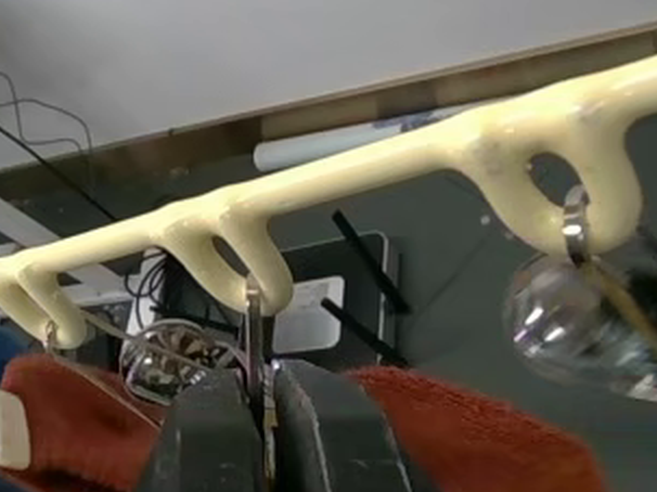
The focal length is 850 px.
Question: How far is the spot at column 265, row 109 from me, looking through this camera? Reply in plain English.
Answer: The spot at column 265, row 109 sits 51.7 inches from the camera.

Question: Tell me if the spot at column 501, row 178 is farther away than the spot at column 532, row 33. Return a boolean.
Answer: false

Question: From the camera's point of view, is the spot at column 415, row 68 or the spot at column 202, row 204 farther away? Reply in plain English.
Answer: In this photo, of the spot at column 202, row 204 and the spot at column 415, row 68, the more distant one is the spot at column 415, row 68.

Question: what depth is the spot at column 374, row 313 at
Reply in plain English.
Answer: The image puts the spot at column 374, row 313 at a depth of 41.9 inches.

Question: What's the z-distance of the spot at column 217, row 228 from the camera? Reply in plain English.
Answer: Along the camera's viewing axis, the spot at column 217, row 228 is 4.3 inches out.

Question: need distance the spot at column 217, row 228 to the spot at column 265, row 109
Reply in plain English.
Answer: The actual distance between the spot at column 217, row 228 and the spot at column 265, row 109 is close to 48.2 inches.

Question: The spot at column 501, row 178 and the spot at column 202, row 204: distance? Reply in plain English.
Answer: The distance from the spot at column 501, row 178 to the spot at column 202, row 204 is 1.5 inches.

